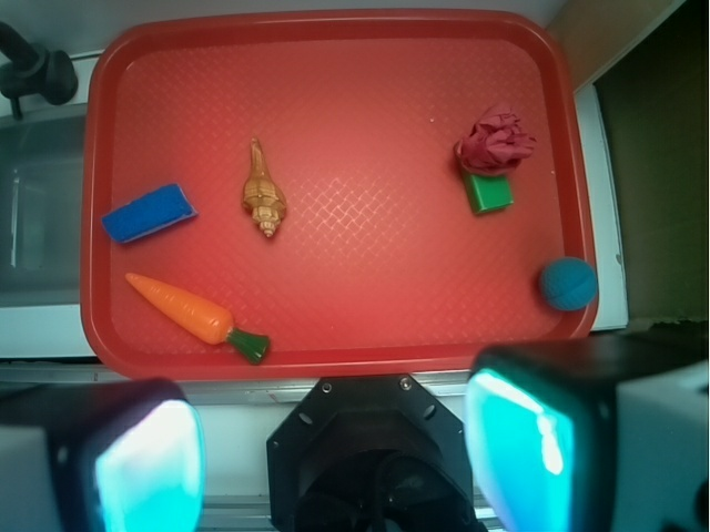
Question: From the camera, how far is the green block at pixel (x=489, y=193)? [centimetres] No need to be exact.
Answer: About 28 centimetres

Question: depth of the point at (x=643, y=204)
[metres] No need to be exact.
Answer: About 0.28 metres

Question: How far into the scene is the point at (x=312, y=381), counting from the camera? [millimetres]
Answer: About 283 millimetres

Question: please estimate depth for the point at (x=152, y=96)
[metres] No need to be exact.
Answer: About 0.30 metres

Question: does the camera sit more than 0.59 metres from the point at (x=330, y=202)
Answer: No

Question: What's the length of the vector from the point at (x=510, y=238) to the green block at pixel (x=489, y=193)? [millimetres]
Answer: About 43 millimetres

